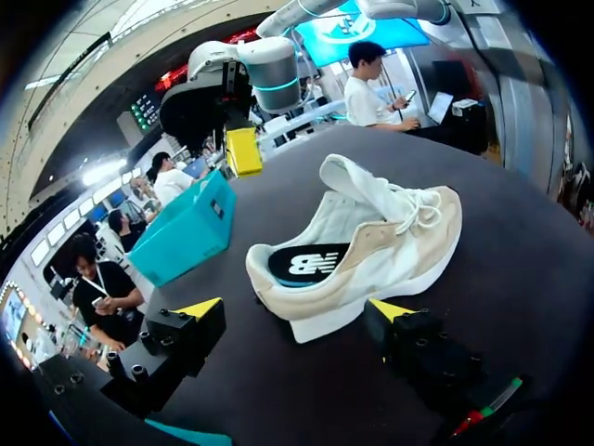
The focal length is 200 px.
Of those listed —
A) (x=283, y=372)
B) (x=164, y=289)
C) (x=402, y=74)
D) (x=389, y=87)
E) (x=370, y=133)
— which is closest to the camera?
(x=283, y=372)

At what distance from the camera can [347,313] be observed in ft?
0.626

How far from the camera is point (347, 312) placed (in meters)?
0.190

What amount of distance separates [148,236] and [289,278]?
613 mm

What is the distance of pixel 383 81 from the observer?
6.648 feet

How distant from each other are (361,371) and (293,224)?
1.025 feet

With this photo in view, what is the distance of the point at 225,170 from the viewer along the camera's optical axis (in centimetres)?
244.5

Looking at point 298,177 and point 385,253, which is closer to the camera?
point 385,253

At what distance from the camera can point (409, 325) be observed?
0.063m

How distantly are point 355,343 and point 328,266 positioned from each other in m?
0.096

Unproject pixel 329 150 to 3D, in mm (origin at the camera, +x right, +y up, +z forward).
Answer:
(129, 293, 697)

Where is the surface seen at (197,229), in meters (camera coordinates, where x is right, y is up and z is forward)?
(-0.231, -0.006, 0.424)

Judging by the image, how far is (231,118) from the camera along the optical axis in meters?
0.154

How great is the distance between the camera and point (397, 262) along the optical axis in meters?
0.171

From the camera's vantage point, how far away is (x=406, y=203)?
161 mm

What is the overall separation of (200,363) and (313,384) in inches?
6.28

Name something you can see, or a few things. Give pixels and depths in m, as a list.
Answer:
- shoe (367,242): 0.154 m

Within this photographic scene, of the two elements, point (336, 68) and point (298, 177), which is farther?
point (336, 68)
